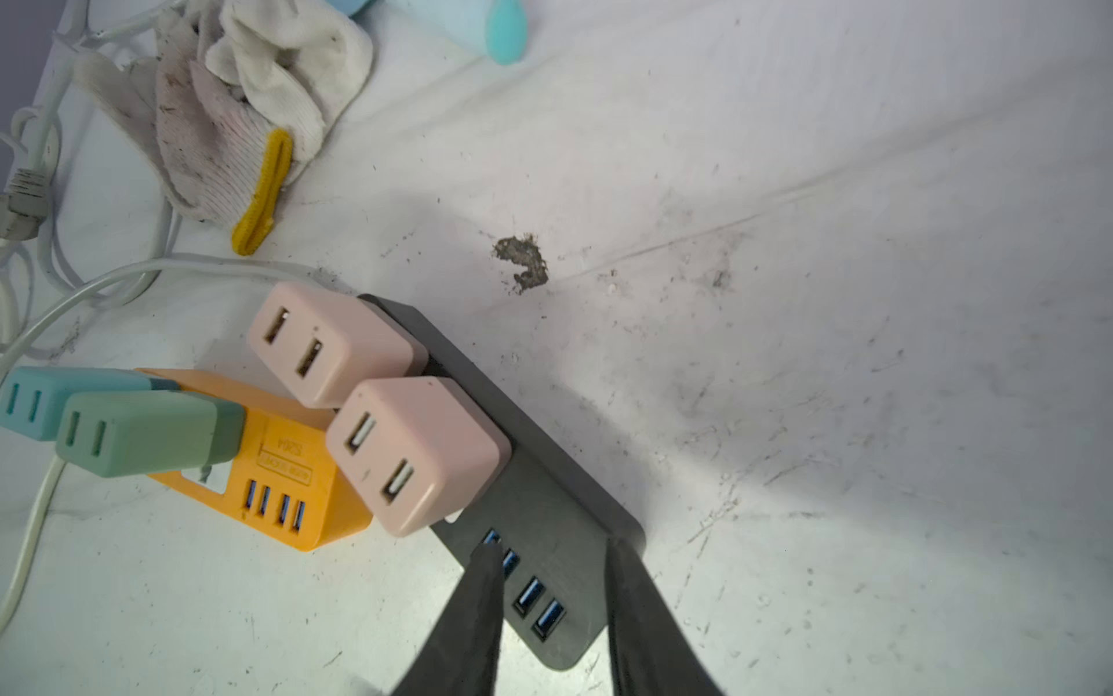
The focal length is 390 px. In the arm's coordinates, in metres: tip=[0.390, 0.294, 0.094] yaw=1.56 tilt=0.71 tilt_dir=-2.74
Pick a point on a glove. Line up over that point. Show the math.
Glove: at (241, 109)
Spot straight below the gripper: (586, 514)
Error right in the picture ~ -0.214 m
Error up in the picture ~ 0.205 m
Picture right, in the arm's axes = (cos(yaw), sin(yaw)) = (cos(1.56), sin(1.56)) = (0.011, 1.000)
Picture up, in the arm's axes = (-sin(yaw), cos(yaw)) = (-1.000, 0.011)
Move = error right * picture right + error up * picture up = -0.214 * (0.011, 1.000) + 0.205 * (-1.000, 0.011) = (-0.207, -0.212) m
Goal = tip + move = (0.390, 0.294) + (-0.207, -0.212) = (0.183, 0.082) m
Distance to move = sqrt((-0.207)**2 + (-0.212)**2) = 0.296 m
Lined up to begin with (within 0.02 m)? 0.296 >= 0.02, so no
